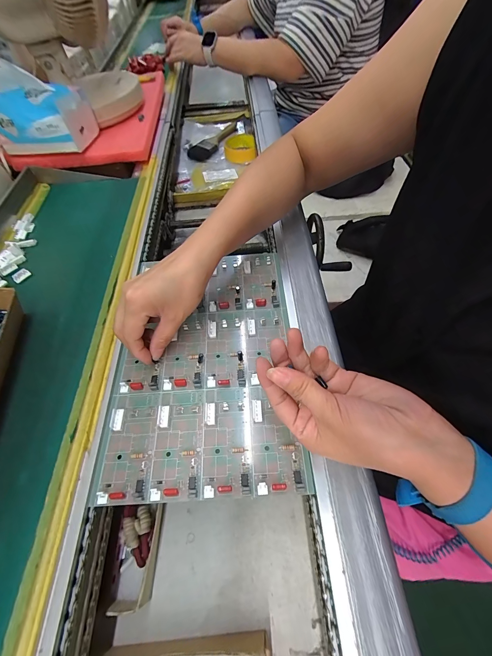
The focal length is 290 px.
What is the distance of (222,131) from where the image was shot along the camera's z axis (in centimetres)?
73.3

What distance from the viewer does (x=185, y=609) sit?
0.275 m

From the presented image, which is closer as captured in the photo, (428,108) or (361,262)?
(428,108)

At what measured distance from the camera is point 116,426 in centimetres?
27.2

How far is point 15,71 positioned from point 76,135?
9.5 centimetres

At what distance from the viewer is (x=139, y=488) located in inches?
9.49

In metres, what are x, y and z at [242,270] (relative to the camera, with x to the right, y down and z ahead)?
(-0.005, -0.077, 0.379)

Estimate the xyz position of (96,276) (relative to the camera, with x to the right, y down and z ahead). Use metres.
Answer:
(-0.191, -0.067, 0.366)

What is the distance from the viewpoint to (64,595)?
0.679ft

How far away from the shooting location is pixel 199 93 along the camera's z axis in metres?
0.933

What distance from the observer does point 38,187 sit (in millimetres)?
482

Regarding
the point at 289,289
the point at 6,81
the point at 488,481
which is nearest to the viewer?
the point at 488,481

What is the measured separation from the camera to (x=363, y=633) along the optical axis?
7.13 inches

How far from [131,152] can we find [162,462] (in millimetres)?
498

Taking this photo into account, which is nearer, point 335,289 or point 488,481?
point 488,481

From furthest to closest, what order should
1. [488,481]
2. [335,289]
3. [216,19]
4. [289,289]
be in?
[216,19] > [335,289] > [289,289] > [488,481]

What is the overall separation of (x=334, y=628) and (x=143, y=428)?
207 mm

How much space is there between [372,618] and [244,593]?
14.4cm

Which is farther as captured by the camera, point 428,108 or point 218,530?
point 218,530

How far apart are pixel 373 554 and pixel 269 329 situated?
212 mm

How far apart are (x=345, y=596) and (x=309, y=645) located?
0.118 m

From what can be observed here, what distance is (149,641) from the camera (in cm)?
26.3

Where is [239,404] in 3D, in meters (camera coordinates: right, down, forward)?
(-0.006, 0.076, 0.280)
